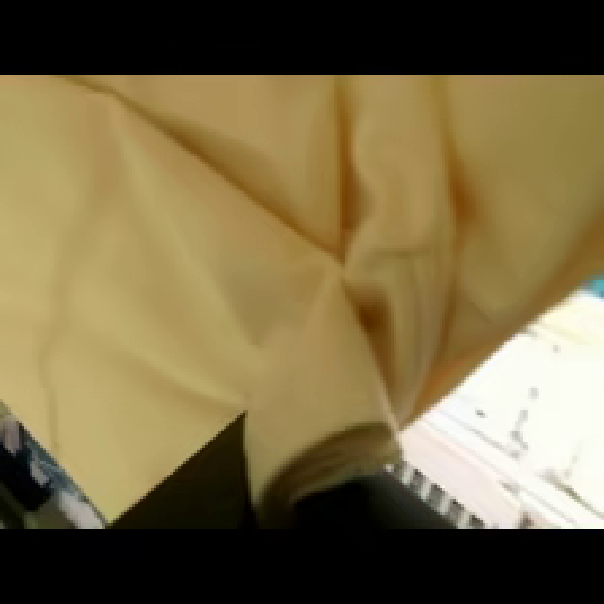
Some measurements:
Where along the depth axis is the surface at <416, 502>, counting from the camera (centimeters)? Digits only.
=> 10.9
